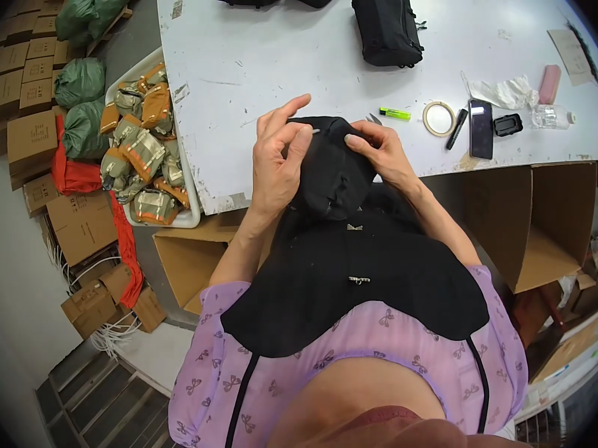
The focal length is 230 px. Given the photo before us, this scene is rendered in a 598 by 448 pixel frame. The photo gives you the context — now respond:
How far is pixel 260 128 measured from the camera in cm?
26.6

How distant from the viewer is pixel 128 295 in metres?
2.434

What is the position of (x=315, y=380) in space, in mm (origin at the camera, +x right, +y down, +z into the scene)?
(14, 122, 148)

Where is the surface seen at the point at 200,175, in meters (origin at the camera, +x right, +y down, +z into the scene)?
(-0.349, -0.171, 0.753)

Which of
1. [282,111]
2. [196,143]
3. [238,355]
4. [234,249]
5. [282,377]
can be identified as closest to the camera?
[282,377]

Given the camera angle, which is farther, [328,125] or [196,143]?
[196,143]

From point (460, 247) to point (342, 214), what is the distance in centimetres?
20.5

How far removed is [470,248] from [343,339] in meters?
0.292

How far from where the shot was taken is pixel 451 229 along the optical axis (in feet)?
0.993

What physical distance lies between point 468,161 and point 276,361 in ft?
2.105

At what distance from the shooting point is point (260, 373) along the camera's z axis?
0.163m

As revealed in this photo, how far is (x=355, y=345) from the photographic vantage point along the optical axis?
0.539 feet

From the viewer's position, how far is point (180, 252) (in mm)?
1193

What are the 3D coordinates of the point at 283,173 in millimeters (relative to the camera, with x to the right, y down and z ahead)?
(-17, -54, 242)

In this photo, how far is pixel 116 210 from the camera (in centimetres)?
229.1

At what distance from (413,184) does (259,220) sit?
21.9 centimetres

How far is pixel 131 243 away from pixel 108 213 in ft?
1.802

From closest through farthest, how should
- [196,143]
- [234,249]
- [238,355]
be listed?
[238,355] < [234,249] < [196,143]

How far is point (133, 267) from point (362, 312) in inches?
132.55

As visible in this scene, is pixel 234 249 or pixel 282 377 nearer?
pixel 282 377

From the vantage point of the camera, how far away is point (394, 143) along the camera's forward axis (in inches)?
11.36

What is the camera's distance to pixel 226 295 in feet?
1.017

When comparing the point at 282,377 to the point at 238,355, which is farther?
the point at 238,355
